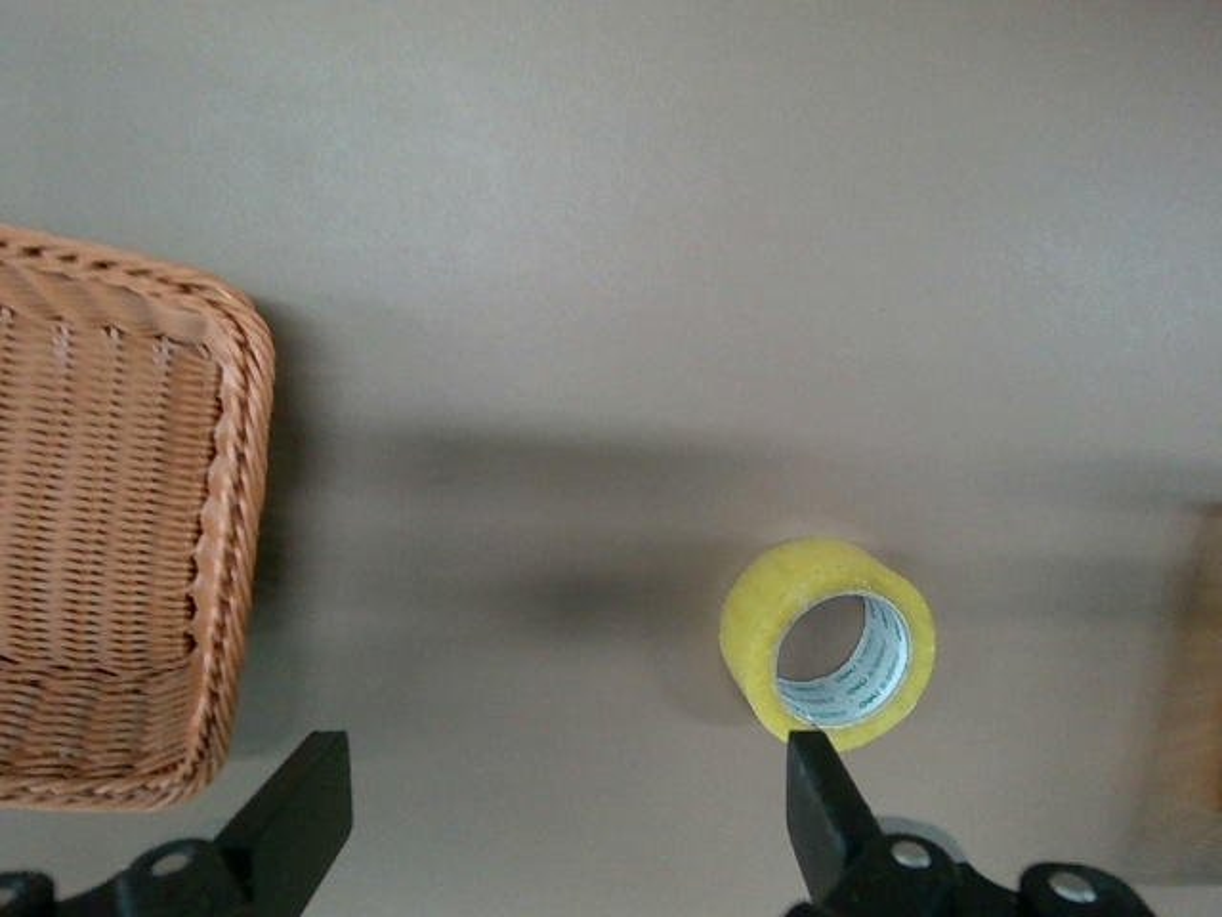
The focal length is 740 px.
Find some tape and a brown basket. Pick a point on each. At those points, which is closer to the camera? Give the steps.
Tape: at (854, 702), depth ≈ 40.8 cm
Brown basket: at (134, 358), depth ≈ 34.3 cm
Depths: 34.3 < 40.8
Closer: brown basket
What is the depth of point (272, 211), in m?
0.34
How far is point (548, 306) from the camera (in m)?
0.37
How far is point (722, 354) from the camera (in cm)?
39.2
